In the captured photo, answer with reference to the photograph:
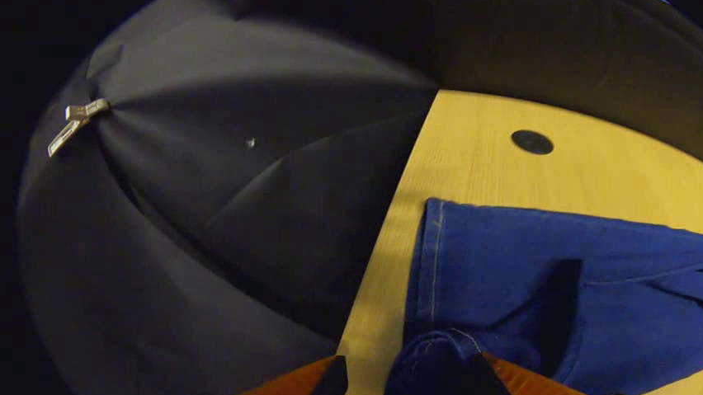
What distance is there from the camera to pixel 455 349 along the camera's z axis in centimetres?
12.8

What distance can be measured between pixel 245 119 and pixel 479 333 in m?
0.416

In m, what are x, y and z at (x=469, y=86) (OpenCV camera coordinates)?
(0.167, -0.206, 0.350)

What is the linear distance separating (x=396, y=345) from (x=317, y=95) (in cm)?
36.9

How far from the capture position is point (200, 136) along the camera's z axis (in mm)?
354

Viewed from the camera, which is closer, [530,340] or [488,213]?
[530,340]

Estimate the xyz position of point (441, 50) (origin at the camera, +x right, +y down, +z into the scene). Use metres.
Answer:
(0.105, -0.237, 0.298)

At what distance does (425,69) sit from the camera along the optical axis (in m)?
0.347

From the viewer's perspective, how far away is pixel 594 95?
0.232 metres

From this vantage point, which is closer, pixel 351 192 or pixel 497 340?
pixel 497 340

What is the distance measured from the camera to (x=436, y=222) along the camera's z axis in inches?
8.38

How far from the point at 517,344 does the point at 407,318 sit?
0.272 ft

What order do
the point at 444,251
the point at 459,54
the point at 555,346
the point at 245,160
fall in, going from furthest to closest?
the point at 245,160, the point at 459,54, the point at 444,251, the point at 555,346

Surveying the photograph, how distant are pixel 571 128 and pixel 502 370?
356mm

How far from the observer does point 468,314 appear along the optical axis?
0.497 feet

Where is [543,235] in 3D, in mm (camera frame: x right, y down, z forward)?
(157, 30, 174)

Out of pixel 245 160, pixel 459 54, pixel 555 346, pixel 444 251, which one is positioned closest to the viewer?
pixel 555 346

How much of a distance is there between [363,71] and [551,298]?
38.6 cm

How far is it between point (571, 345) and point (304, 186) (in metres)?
0.364

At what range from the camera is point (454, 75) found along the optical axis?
33.9cm

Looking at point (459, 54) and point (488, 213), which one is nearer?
point (488, 213)

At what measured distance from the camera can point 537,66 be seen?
0.820 feet

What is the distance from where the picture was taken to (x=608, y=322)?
10.5 centimetres
